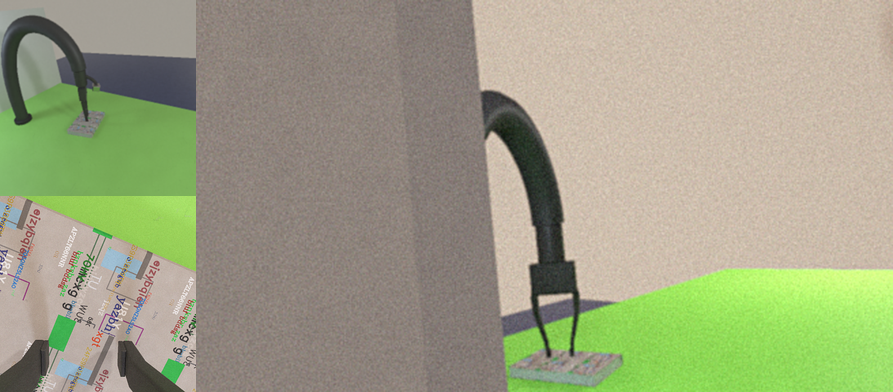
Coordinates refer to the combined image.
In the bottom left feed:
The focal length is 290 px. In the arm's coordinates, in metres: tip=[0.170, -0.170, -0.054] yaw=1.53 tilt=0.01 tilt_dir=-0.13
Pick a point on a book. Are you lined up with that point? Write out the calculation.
Book: at (83, 318)
Where the gripper would land: (83, 348)
Gap right in the image ≈ -0.001 m
Gap up in the image ≈ 0.017 m
Image right, in the arm's axes = (cos(yaw), sin(yaw)) = (cos(1.53), sin(1.53)) = (0.041, 0.999)
Image up, in the arm's axes = (-sin(yaw), cos(yaw)) = (-0.999, 0.041)
Move = gap right · image right + gap up · image up = -0.001 · (0.041, 0.999) + 0.017 · (-0.999, 0.041) = (-0.017, 0.000) m
New position = tip + move = (0.170, -0.170) + (-0.017, 0.000) = (0.153, -0.170) m
Distance to move = √((-0.017)² + 0.000²) = 0.017 m
Lined up (within 0.02 m)? 0.017 < 0.02, so yes
